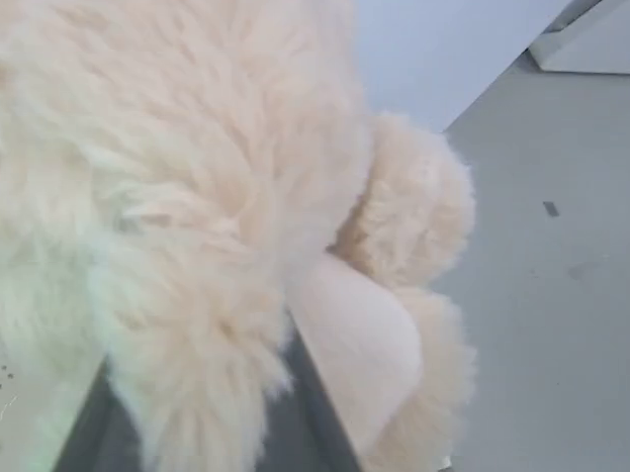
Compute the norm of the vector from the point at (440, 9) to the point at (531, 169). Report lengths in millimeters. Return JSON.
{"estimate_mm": 410}
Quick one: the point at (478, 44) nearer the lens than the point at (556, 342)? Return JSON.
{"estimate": true}
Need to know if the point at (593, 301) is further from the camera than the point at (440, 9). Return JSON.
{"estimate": true}
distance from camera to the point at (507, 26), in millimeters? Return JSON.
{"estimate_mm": 379}
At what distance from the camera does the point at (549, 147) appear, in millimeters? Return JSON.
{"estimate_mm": 730}
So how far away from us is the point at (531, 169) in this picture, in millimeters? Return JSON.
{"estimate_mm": 699}
